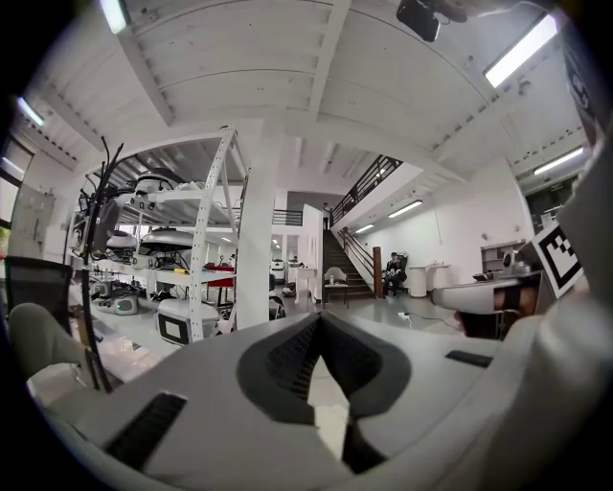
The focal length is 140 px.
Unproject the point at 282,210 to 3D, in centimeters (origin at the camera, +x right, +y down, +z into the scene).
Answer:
(-153.3, -144.1, 648.3)

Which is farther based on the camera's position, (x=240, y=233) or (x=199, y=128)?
(x=199, y=128)

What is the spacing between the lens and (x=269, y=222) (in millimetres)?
1067

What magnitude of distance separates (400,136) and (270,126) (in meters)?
1.692

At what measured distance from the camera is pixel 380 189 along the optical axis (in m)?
3.149

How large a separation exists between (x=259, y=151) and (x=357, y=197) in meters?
4.049

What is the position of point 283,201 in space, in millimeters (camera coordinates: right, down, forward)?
(-1517, -1873, 6563)

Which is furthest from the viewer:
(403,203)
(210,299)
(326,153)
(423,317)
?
(326,153)

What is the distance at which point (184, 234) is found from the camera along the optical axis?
0.746 meters

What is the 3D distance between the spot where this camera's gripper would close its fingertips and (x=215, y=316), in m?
0.971

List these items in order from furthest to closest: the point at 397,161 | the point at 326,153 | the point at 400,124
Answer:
the point at 326,153 > the point at 397,161 > the point at 400,124

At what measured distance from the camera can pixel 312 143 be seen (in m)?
4.958

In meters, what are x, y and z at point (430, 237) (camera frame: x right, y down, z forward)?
(2.776, -0.104, 2.959)

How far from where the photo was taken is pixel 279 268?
206.69 inches

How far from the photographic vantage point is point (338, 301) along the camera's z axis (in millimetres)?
2908

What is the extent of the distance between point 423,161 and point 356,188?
3104mm

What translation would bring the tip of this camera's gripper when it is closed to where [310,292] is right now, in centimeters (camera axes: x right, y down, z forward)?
(-11.7, 115.6, 325.0)

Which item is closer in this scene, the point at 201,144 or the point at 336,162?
the point at 201,144

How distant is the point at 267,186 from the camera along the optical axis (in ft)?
3.596

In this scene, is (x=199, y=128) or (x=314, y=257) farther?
(x=314, y=257)

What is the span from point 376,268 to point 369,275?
0.517 m

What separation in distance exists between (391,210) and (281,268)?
4.253 metres

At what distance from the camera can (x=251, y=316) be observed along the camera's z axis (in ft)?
2.973

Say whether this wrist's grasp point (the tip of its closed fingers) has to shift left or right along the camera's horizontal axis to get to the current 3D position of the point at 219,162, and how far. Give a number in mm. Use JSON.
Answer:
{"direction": "left", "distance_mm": 504}

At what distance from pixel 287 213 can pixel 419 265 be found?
18.103 feet

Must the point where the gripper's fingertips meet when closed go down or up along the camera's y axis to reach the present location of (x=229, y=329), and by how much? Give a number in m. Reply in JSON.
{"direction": "down", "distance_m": 0.551}

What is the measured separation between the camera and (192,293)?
0.492m
